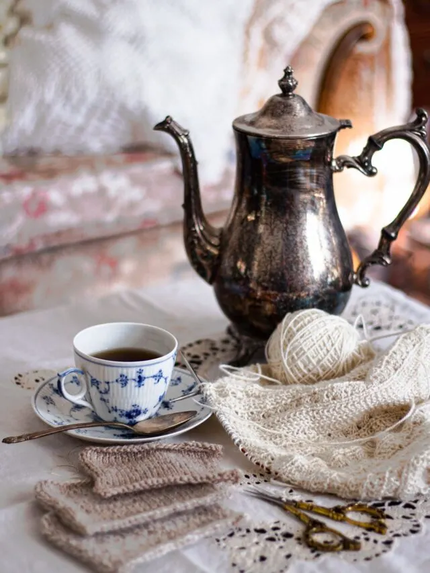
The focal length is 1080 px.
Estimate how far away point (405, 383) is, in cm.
85.4
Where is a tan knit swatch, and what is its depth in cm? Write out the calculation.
Pixel: (124, 506)
Edge pixels: (46, 508), (225, 496)
Apparent size = sqrt((225 - 46)^2 + (508 - 496)^2) = 179 px
Real size ≈ 12.1 cm
Depth = focal length * real size / apparent size = 1080 * 12.1 / 179 = 73.0 cm
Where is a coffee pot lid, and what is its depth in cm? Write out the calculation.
Pixel: (287, 115)
Edge pixels: (234, 119), (340, 122)
Apparent size = sqrt((340 - 234)^2 + (122 - 119)^2) = 106 px
Real size ≈ 9.1 cm
Depth = focal length * real size / apparent size = 1080 * 9.1 / 106 = 92.7 cm
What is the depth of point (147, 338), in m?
0.90
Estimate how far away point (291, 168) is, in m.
0.93
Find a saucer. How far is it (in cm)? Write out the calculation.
Pixel: (108, 434)
Edge pixels: (35, 414), (210, 410)
Apparent size = sqrt((210 - 35)^2 + (414 - 410)^2) = 175 px
Real size ≈ 14.0 cm
Depth = focal length * real size / apparent size = 1080 * 14.0 / 175 = 86.4 cm
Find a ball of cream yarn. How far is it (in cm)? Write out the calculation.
Pixel: (314, 347)
Edge pixels: (265, 353), (369, 343)
Apparent size = sqrt((369 - 265)^2 + (353 - 343)^2) = 104 px
Real size ≈ 8.6 cm
Depth = focal length * real size / apparent size = 1080 * 8.6 / 104 = 89.3 cm
